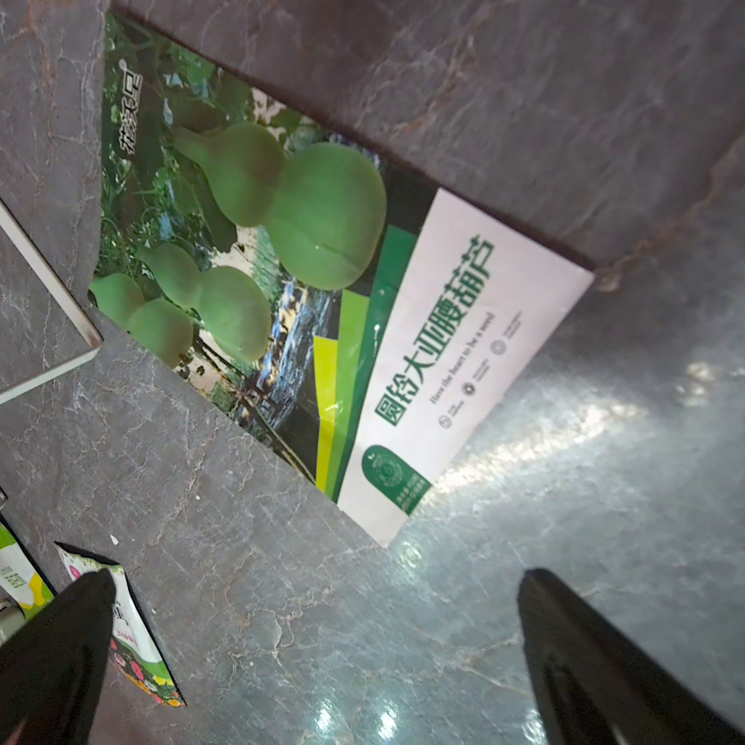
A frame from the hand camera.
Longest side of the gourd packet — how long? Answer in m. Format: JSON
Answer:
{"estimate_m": 0.176}
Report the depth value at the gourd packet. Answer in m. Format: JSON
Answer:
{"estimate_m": 0.152}
